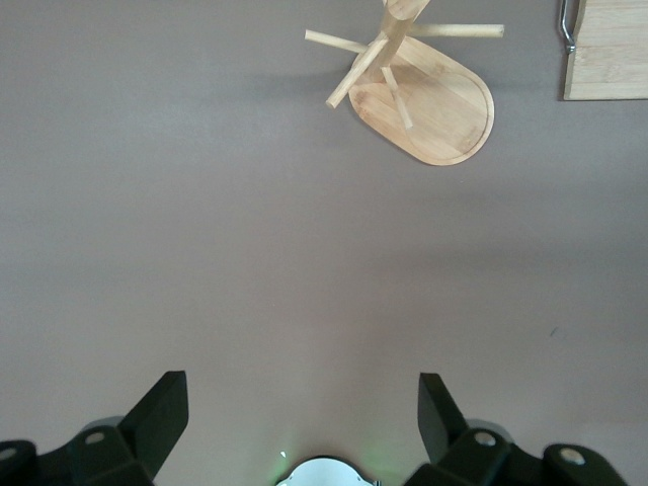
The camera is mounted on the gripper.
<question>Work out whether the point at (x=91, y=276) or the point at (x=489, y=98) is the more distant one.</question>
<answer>point at (x=91, y=276)</answer>
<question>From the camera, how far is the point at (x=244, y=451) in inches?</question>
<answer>28.6</answer>
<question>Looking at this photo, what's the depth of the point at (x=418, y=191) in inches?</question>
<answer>23.5</answer>
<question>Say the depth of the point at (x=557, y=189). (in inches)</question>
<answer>23.1</answer>
